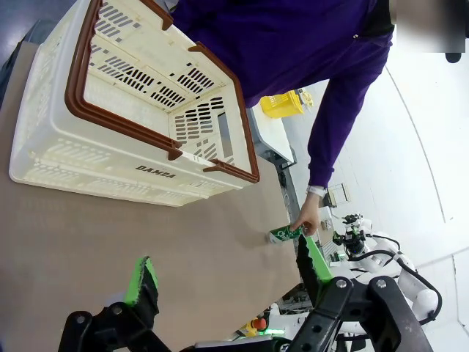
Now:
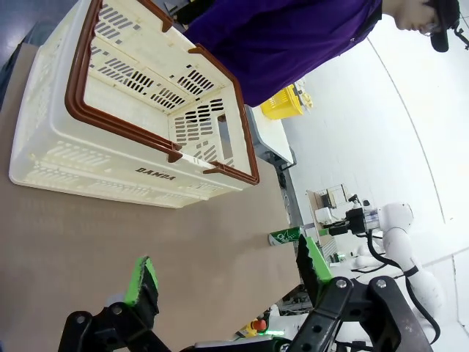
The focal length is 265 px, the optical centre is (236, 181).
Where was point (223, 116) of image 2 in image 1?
[223, 114]
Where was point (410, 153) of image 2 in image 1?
[411, 152]
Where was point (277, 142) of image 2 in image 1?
[277, 141]
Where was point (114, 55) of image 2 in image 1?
[114, 53]
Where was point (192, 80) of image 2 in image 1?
[192, 78]
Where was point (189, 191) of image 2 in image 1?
[189, 189]
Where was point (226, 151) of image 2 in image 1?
[226, 149]
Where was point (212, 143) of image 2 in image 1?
[213, 141]
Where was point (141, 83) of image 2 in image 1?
[141, 82]
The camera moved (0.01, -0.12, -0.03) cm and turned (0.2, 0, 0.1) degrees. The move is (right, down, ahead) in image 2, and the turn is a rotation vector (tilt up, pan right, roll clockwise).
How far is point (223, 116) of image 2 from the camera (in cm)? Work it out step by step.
Match in image 1: (223, 114)
Lens distortion: small
Corrected for the turn = (223, 114) rotated by (-0.2, 0, -0.1) degrees = (223, 115)
Shift in y = 115 - 116 = -1 px, too small to triangulate
Estimated depth ≈ 58.3 cm
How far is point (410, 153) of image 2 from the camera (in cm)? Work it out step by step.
Match in image 1: (411, 152)
Lens distortion: too large to triangulate
Estimated depth ≈ 376.6 cm
